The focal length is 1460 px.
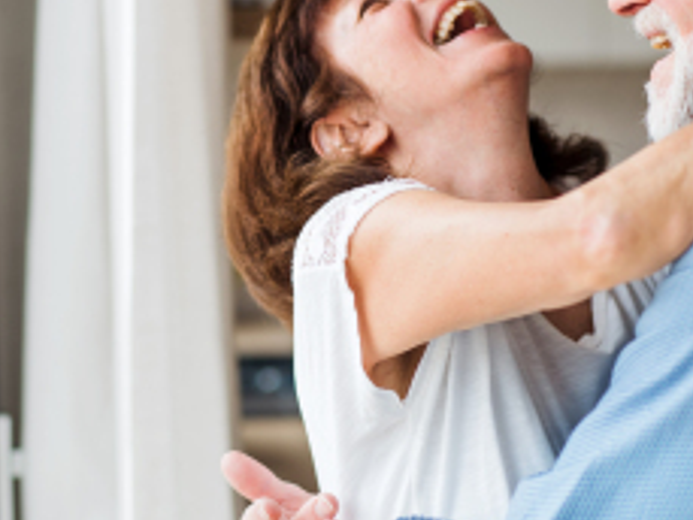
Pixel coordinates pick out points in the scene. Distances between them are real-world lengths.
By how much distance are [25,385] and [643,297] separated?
2.62 ft

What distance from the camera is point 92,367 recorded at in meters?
1.68

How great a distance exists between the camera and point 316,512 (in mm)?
1055

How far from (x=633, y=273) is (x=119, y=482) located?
3.17 feet

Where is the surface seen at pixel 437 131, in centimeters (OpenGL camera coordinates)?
(8, 11, -122)

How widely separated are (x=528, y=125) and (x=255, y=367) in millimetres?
2440

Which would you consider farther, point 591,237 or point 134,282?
point 134,282

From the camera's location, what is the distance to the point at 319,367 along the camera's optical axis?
103 cm

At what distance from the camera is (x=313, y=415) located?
1069 millimetres

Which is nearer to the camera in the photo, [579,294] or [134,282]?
[579,294]

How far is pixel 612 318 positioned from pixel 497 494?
20 centimetres

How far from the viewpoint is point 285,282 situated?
46.3 inches

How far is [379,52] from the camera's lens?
47.5 inches

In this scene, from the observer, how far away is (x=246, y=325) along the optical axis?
4.07m

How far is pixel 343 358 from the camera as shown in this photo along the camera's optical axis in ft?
3.31

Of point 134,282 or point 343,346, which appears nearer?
point 343,346

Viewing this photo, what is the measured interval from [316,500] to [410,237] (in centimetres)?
22

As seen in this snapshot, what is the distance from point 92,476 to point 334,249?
2.58 ft

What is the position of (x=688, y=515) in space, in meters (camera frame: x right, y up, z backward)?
(0.20, -0.15, -0.86)

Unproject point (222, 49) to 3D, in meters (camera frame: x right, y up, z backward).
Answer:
(-0.14, 0.23, -1.59)

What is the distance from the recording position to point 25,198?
1.79m
